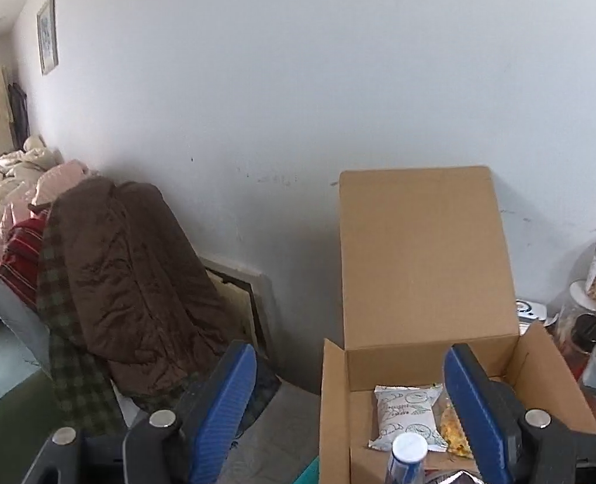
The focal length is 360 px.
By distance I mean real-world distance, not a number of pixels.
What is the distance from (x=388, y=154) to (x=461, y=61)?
196 millimetres

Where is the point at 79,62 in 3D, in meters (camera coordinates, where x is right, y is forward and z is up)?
(-0.886, 1.090, 0.698)

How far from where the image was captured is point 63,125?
141.5 centimetres

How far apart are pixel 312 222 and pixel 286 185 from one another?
93 millimetres

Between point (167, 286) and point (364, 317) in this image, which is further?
point (167, 286)

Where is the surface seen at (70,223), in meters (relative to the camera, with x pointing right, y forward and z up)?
(-0.442, 0.592, 0.038)

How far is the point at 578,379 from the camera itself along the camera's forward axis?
323mm

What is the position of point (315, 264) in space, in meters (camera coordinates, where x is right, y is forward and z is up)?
(0.038, 0.776, -0.048)

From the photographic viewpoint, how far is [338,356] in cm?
38.9

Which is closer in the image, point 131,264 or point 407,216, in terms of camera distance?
point 407,216

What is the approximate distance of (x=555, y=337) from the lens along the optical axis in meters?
0.42

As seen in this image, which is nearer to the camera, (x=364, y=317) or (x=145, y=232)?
(x=364, y=317)

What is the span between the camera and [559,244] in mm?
438

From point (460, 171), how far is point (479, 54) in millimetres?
176

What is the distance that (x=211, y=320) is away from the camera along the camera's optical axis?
32.38 inches

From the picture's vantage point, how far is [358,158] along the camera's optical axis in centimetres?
59.6

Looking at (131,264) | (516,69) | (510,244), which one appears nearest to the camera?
(516,69)

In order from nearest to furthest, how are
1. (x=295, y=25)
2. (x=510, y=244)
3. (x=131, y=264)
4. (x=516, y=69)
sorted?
1. (x=516, y=69)
2. (x=510, y=244)
3. (x=295, y=25)
4. (x=131, y=264)

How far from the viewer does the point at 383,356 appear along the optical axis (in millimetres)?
412

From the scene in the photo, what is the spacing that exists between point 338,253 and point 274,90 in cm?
34.6

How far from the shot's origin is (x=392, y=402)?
0.39 m

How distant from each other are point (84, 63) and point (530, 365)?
1.55 m

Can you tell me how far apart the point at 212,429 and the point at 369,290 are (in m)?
0.37
